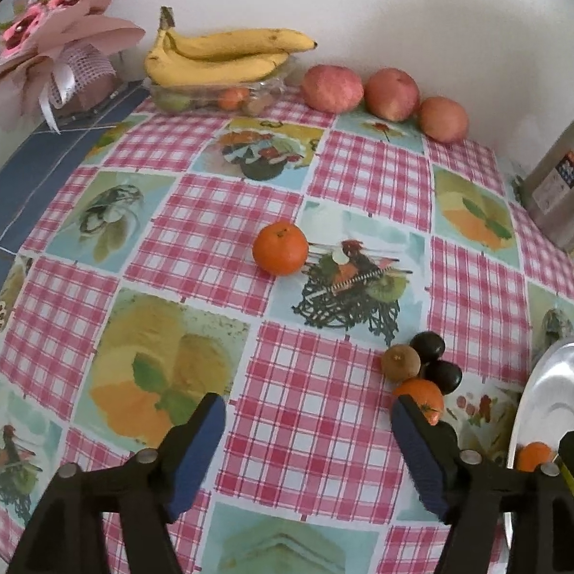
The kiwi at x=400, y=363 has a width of 2.7 centimeters.
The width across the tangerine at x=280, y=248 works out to 3.8 centimeters.
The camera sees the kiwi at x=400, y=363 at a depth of 18.2 centimeters.
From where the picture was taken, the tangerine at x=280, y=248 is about 19.3 centimeters away.
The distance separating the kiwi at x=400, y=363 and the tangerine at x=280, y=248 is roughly 10.9 centimeters.
